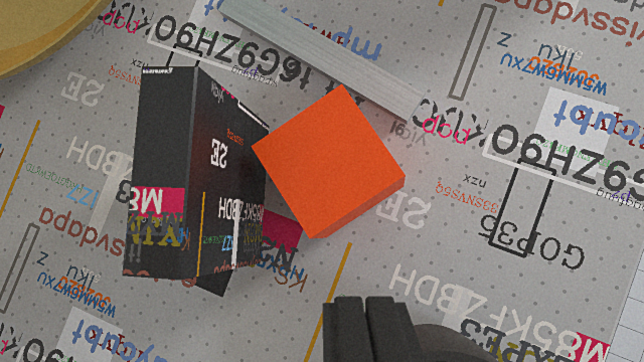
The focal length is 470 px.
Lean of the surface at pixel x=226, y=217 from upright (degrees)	0
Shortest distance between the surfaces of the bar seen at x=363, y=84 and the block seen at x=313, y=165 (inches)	0.3
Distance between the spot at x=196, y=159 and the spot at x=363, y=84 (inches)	4.0
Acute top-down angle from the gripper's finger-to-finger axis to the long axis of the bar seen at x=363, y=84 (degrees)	34
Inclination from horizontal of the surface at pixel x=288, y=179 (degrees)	0
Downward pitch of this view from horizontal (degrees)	79
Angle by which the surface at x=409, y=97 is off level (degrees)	0
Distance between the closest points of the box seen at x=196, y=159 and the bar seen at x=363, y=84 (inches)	1.4
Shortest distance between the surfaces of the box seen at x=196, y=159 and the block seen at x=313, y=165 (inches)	0.2
